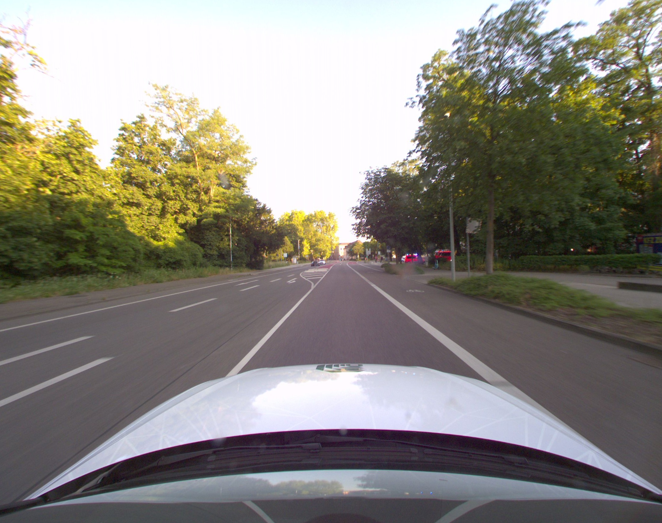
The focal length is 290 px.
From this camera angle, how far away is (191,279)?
26041mm

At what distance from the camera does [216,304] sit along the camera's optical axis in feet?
33.8

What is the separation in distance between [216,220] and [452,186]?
98.3ft

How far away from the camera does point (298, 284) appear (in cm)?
1685

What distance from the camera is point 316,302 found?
10157 mm

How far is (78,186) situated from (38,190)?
7.58 ft

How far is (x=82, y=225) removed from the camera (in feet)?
57.2

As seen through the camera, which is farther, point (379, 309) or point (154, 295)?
point (154, 295)

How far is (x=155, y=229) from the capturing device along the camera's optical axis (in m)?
30.2

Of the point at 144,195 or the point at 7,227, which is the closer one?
the point at 7,227

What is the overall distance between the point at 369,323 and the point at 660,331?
518cm

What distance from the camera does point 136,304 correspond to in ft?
38.4

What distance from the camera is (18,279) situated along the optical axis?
49.0 ft

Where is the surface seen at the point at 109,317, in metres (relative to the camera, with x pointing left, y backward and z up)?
(6.64, -8.74, -1.66)

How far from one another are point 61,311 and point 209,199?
26.9 m

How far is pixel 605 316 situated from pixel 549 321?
3.62 ft

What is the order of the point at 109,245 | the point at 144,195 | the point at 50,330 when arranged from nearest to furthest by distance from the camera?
the point at 50,330 < the point at 109,245 < the point at 144,195

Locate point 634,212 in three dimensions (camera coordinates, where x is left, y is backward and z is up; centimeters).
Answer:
(-3048, -2798, 483)

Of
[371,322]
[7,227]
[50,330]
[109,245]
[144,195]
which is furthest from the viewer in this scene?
[144,195]

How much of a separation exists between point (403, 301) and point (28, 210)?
61.2 ft

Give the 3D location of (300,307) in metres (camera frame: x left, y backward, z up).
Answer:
(0.94, -8.95, -1.41)

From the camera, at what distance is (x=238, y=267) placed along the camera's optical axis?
39.4 meters

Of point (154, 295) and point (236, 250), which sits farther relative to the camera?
point (236, 250)
